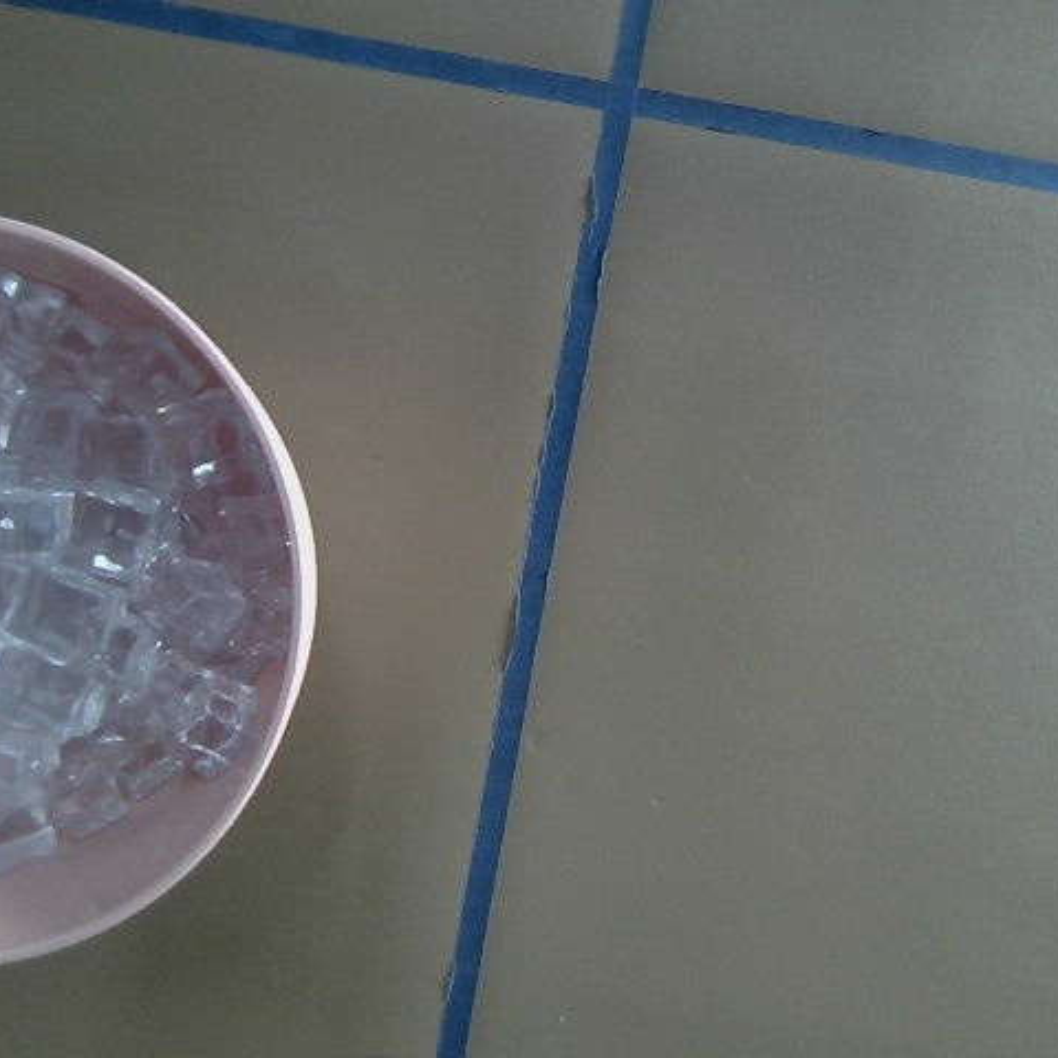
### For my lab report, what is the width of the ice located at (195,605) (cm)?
3.0 centimeters

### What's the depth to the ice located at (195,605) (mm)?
315 millimeters

